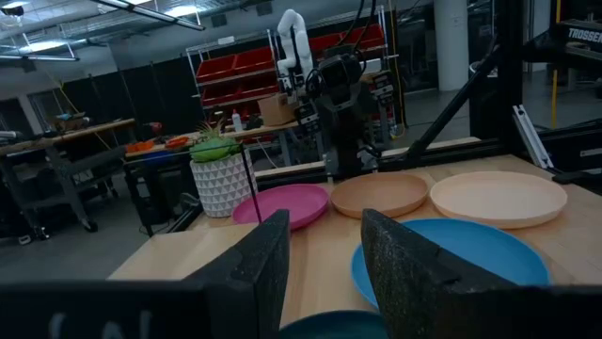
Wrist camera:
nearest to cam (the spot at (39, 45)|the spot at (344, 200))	The spot at (344, 200)
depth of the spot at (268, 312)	0.070 meters
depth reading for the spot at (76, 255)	2.517 meters
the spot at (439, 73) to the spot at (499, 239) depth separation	4.158 meters
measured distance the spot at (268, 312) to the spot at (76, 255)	3.159 meters
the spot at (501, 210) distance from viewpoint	0.459 meters
